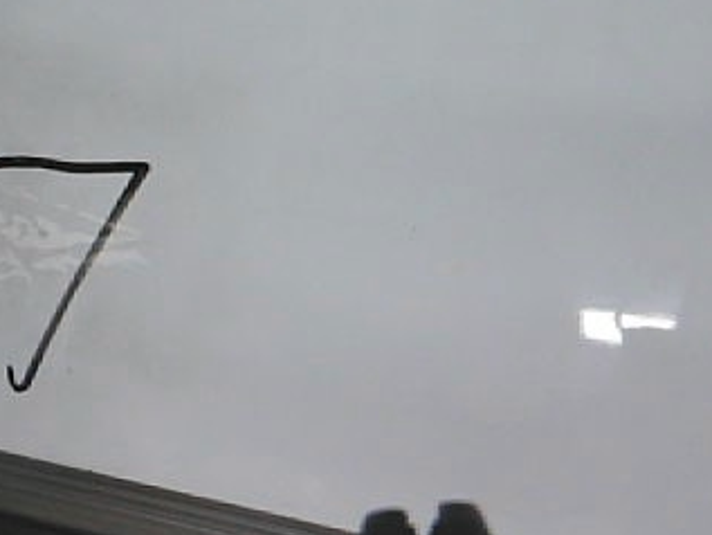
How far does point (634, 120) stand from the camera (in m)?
0.29

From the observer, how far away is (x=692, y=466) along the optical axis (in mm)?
283

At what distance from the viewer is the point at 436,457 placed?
0.30 meters

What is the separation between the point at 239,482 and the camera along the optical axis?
12.72 inches

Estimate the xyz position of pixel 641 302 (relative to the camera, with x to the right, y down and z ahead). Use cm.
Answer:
(7.5, 0.9, 28.6)

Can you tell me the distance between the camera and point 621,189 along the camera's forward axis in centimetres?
28.8

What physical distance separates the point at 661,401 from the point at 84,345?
171 millimetres

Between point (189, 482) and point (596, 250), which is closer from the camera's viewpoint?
point (596, 250)

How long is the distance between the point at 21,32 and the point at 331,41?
99 millimetres

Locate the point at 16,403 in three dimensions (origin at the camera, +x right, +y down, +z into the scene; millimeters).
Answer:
(-104, 42, 345)

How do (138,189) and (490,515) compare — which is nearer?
(490,515)

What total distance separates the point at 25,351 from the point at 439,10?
162mm

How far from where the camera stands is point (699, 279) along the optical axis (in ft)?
0.92

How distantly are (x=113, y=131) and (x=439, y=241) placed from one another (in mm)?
105

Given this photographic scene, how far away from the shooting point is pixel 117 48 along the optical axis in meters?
0.33

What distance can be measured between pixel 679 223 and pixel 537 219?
0.04m

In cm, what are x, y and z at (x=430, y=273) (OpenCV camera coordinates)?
(2.1, 0.2, 30.4)

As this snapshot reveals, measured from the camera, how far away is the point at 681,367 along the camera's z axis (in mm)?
283

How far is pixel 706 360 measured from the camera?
281 millimetres

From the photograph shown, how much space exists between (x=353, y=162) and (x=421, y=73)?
0.03 metres

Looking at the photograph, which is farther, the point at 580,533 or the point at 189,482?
the point at 189,482
